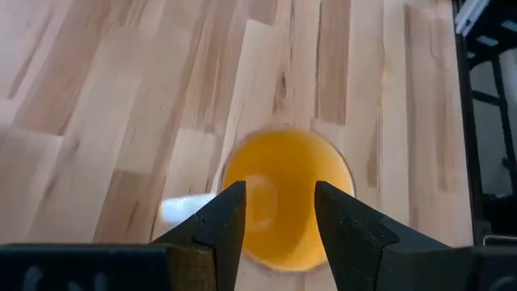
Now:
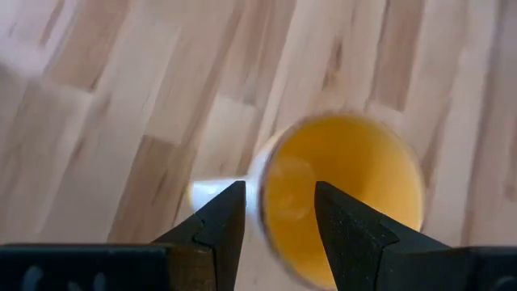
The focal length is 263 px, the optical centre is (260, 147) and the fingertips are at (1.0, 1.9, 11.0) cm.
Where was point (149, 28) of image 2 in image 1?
[113, 78]
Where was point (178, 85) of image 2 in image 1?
[143, 124]
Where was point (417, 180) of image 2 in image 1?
[352, 186]
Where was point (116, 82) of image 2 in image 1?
[84, 126]
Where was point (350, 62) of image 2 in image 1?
[293, 90]
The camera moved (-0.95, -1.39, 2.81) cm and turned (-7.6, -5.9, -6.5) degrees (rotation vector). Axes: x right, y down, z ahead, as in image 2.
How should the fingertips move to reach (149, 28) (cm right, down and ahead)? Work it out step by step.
Match in image 1: (113, 78)
Lens distortion: small
Corrected for the turn = (113, 78) rotated by (7.6, 5.9, 6.5) degrees = (151, 29)
Shift in x = 151 − 149 = 2 px, too small to triangulate
Depth by eye ≈ 21.3 cm
Right of the camera ≈ -9.1 cm
Down from the camera ≈ -9.8 cm
From the fingertips = (right, down, depth) − fingertips = (-9.1, -9.8, 21.3) − (1.0, 1.9, 11.0) = (-10.1, -11.7, 10.3) cm
Between the fingers? no
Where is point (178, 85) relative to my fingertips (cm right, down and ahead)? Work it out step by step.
Match in image 1: (143, 124)
Lens distortion: small
Corrected for the turn = (143, 124) rotated by (7.6, 5.9, 6.5) degrees = (177, 78)
Shift in y = 78 − 85 = -7 px, too small to triangulate
Depth by eye ≈ 21.4 cm
Right of the camera = (x − centre x) × depth ÷ focal length = (178 − 260) × 21.4 ÷ 263 = -6.7 cm
Down from the camera = (y − centre y) × depth ÷ focal length = (85 − 147) × 21.4 ÷ 263 = -5.0 cm
From the fingertips = (right, down, depth) − fingertips = (-6.7, -5.0, 21.4) − (1.0, 1.9, 11.0) = (-7.7, -6.9, 10.4) cm
Between the fingers? no
